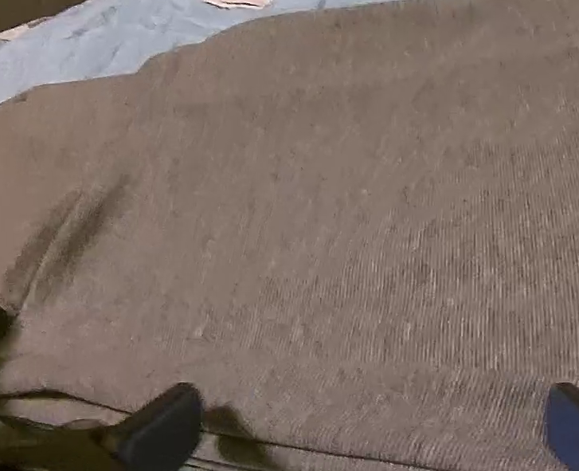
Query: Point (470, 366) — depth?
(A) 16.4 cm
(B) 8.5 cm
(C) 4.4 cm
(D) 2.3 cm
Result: A
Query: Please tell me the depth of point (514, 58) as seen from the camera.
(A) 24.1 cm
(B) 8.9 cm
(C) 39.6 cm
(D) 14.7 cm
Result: A
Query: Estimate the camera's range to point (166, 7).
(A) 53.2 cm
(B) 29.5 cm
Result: A
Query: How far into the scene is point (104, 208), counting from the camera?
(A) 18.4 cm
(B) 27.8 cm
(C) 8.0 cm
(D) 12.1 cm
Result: B
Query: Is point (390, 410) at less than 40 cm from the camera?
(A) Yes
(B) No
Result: A
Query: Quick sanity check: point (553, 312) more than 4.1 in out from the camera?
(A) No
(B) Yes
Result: B
